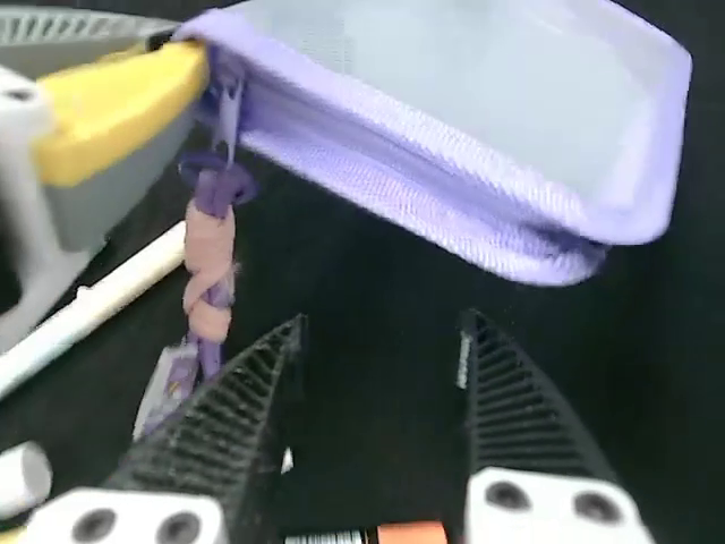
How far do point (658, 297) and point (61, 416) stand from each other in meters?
0.260

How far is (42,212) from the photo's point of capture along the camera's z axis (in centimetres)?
8.7

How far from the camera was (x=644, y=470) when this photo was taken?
0.207m

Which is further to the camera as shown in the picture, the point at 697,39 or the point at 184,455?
the point at 697,39

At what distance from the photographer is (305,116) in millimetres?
130

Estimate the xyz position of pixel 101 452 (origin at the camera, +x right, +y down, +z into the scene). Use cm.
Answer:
(-10.1, 7.4, 20.5)

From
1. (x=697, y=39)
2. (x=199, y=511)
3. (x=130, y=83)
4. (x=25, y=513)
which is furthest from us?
(x=697, y=39)

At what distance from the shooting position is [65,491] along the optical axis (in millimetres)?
200

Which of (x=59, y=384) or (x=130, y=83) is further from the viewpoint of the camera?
(x=59, y=384)

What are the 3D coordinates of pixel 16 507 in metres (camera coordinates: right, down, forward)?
(-0.127, 0.090, 0.190)

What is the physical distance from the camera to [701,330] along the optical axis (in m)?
0.228

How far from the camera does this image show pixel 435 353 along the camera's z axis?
21.8 cm

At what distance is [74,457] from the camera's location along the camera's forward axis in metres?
0.204

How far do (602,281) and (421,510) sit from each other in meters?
0.126

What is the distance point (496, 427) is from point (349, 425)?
0.125m

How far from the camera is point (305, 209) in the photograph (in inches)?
9.32

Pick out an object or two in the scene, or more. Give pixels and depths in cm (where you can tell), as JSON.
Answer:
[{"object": "white pen-like stick", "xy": [91, 307], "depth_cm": 21.3}, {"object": "purple pull strap", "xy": [210, 255]}]
